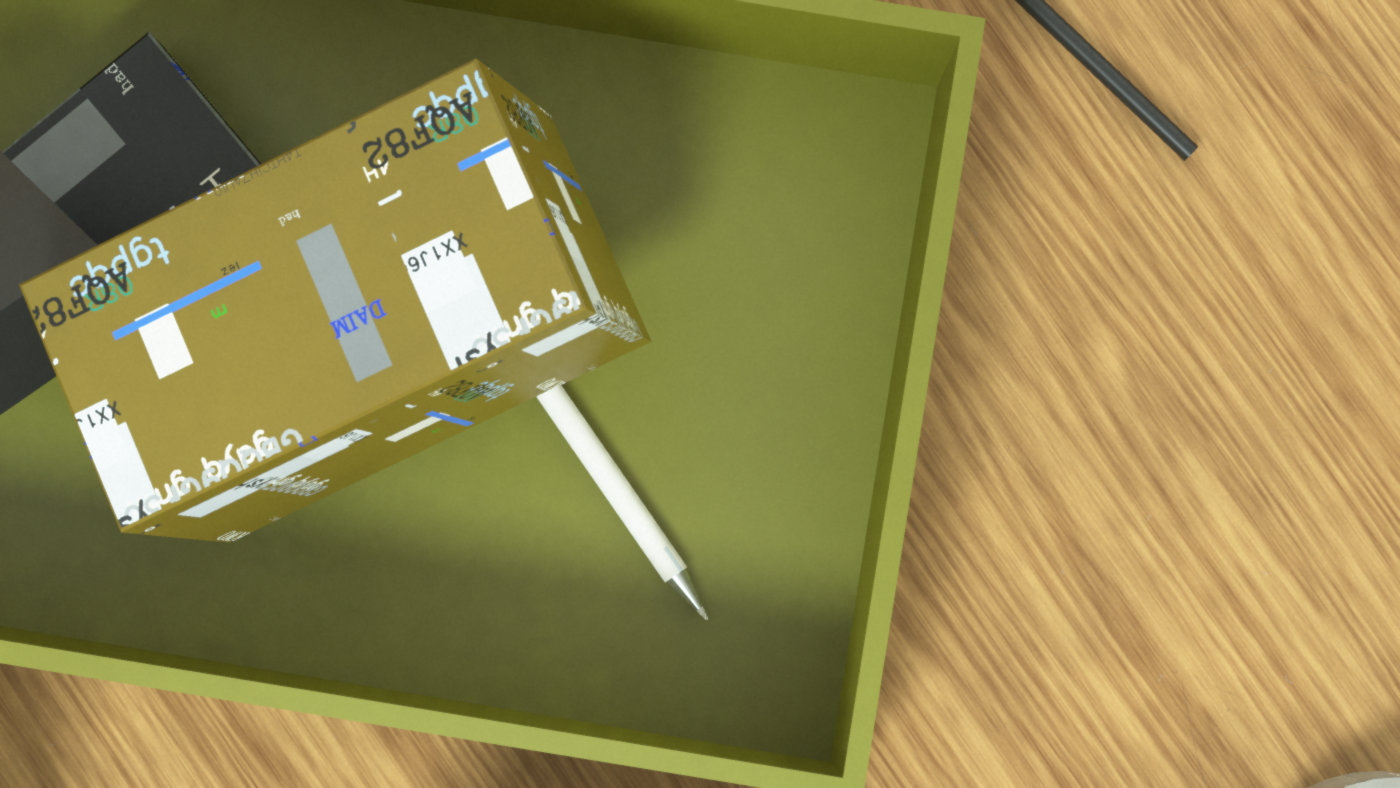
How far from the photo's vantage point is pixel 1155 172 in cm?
80.5

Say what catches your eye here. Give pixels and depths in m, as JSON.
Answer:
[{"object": "box", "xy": [334, 310], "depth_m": 0.681}]

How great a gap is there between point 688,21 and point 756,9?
0.113 feet

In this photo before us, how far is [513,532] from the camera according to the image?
31.28 inches

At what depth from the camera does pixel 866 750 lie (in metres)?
0.719

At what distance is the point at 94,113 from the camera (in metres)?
0.775

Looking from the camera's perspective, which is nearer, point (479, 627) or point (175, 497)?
point (175, 497)

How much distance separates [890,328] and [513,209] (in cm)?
15.8

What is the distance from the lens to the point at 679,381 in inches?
31.40

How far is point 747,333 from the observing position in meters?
0.798

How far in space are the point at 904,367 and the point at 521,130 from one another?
0.119m

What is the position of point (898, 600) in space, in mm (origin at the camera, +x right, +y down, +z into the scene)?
(55, 57, 796)

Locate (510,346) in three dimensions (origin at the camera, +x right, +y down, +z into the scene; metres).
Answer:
(-0.044, -0.011, 0.674)

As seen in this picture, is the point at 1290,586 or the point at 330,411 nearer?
the point at 330,411

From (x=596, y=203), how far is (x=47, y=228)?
0.508ft

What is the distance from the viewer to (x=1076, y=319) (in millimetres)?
802

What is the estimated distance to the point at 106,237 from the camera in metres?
0.773
